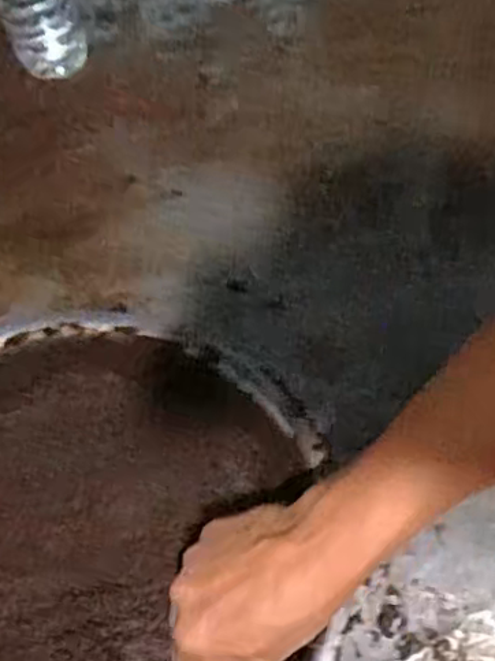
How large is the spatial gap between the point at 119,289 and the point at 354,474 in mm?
386

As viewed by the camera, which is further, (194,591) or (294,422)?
(294,422)

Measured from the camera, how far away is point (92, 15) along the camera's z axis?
0.886 meters

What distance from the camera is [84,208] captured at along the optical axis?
76.2 centimetres

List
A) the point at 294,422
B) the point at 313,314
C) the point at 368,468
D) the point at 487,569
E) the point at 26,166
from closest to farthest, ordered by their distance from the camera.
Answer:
the point at 368,468 → the point at 294,422 → the point at 487,569 → the point at 313,314 → the point at 26,166

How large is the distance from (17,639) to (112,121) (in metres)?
0.469

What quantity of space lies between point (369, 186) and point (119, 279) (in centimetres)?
23.5

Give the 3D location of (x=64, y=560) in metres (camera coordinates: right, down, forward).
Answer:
(-0.129, 0.164, 0.568)

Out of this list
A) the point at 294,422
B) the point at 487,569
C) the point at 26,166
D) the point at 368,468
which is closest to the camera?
the point at 368,468

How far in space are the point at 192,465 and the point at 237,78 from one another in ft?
1.367

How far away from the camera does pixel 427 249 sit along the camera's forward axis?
737mm

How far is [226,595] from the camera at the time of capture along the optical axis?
40.9cm

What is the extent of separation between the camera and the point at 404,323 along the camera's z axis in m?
0.722

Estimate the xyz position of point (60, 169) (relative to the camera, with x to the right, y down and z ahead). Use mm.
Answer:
(-162, -134, 782)

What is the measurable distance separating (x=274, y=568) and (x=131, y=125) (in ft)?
1.672

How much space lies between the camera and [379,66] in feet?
2.832

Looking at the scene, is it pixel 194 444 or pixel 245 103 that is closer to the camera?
pixel 194 444

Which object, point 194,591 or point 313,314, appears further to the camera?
point 313,314

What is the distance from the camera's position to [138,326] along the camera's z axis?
0.575m

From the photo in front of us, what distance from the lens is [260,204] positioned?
756 mm

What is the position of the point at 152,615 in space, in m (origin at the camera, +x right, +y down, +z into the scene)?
(-0.068, 0.201, 0.553)

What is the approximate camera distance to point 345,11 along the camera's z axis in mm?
876

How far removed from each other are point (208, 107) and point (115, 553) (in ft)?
1.436
